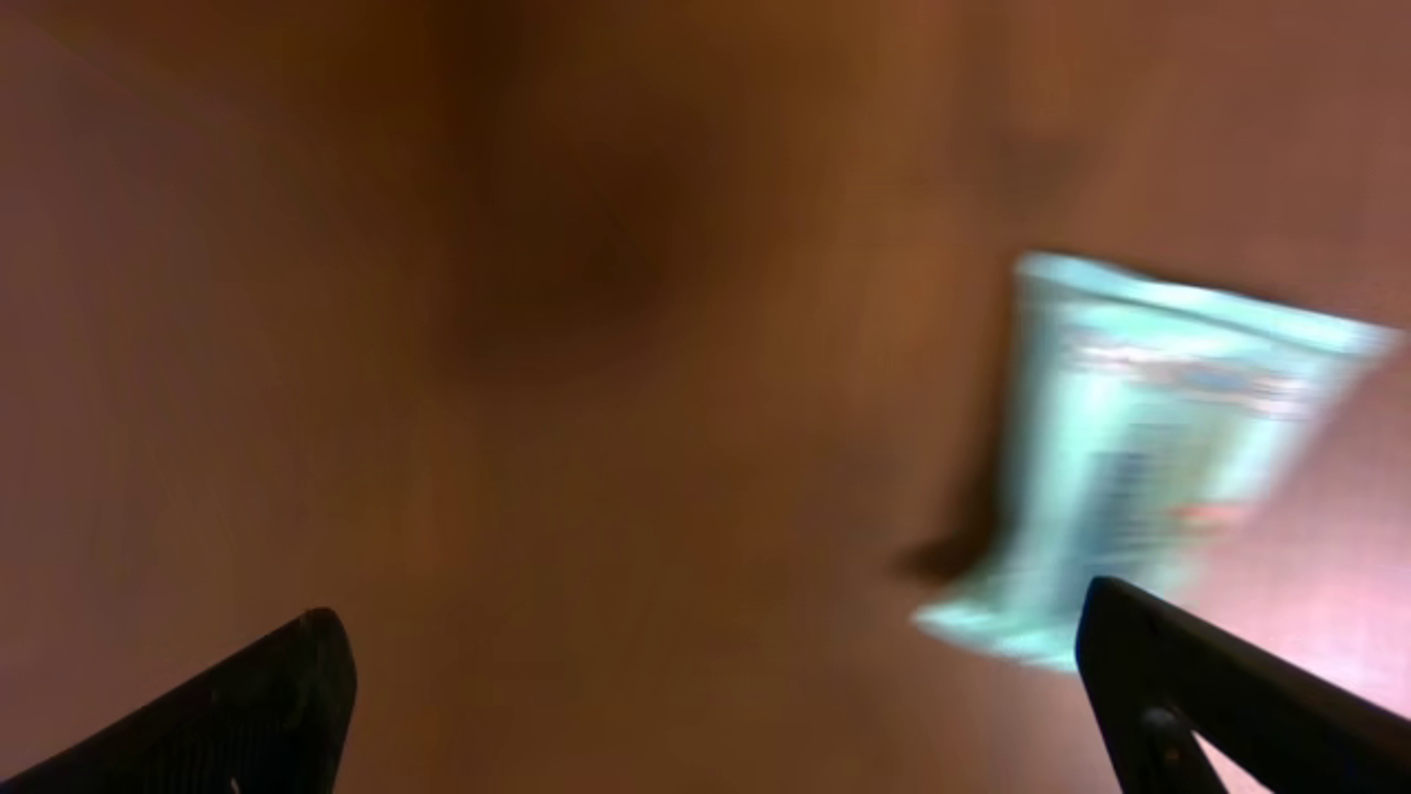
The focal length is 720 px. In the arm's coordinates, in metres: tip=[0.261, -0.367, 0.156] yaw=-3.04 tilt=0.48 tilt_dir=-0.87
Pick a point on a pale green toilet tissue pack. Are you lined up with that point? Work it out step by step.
Pale green toilet tissue pack: pixel (1182, 382)
Where the gripper would land: (834, 478)
Gap right in the image ≈ 0.107 m
Gap up in the image ≈ 0.034 m
Image right, in the arm's axes = (cos(yaw), sin(yaw)) = (cos(-3.04), sin(-3.04)) = (-0.995, -0.101)
Image up, in the arm's axes = (-sin(yaw), cos(yaw)) = (0.101, -0.995)
Move = gap right × image right + gap up × image up = 0.107 × (-0.995, -0.101) + 0.034 × (0.101, -0.995) = (-0.103, -0.045) m
New position = tip + move = (0.261, -0.367) + (-0.103, -0.045) = (0.158, -0.412) m
Distance to move = √((-0.103)² + (-0.045)²) = 0.112 m
Lined up (within 0.02 m)? 0.112 ≥ 0.02, so no
